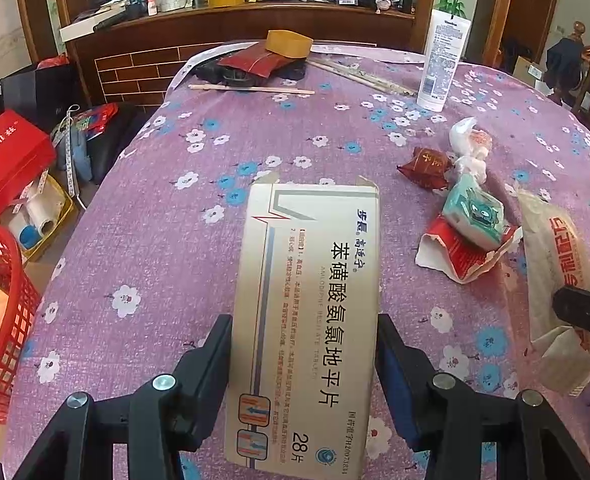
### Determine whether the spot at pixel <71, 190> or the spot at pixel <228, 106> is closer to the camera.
the spot at pixel <228, 106>

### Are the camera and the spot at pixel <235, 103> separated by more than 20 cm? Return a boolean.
true

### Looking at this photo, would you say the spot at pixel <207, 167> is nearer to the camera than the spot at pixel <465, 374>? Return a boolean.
false

